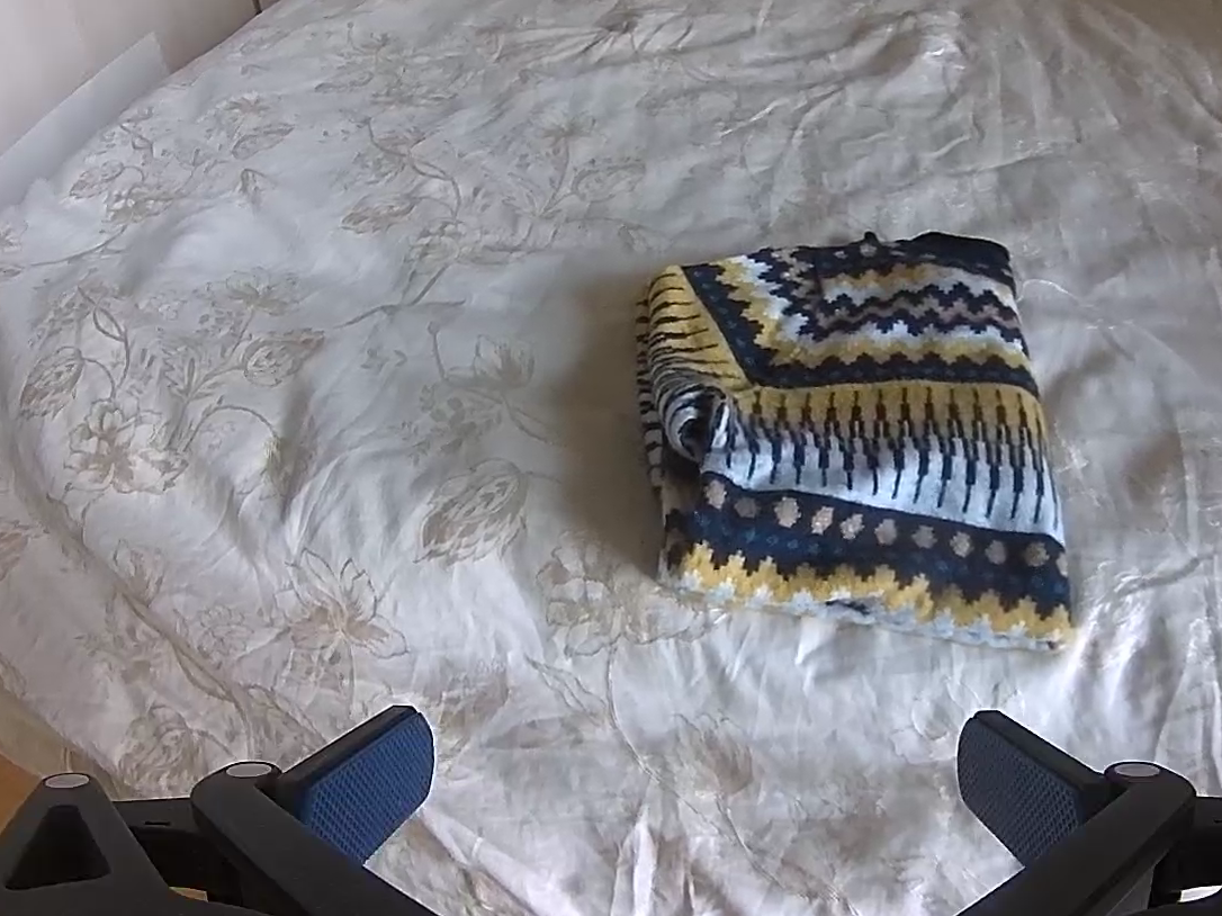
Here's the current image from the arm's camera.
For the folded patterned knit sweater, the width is 20.2 centimeters.
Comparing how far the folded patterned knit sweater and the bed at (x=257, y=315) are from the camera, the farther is the bed.
